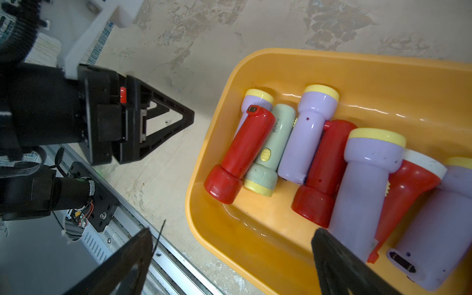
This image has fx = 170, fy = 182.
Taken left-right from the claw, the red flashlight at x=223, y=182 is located 14mm left.
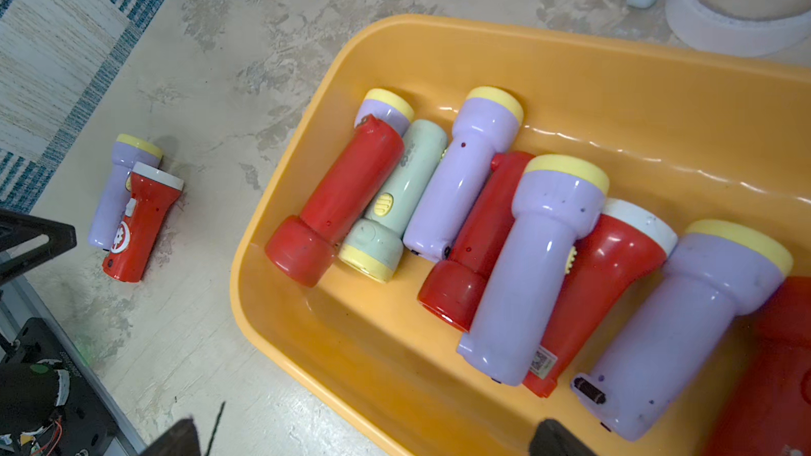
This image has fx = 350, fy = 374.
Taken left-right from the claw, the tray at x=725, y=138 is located 213mm right.
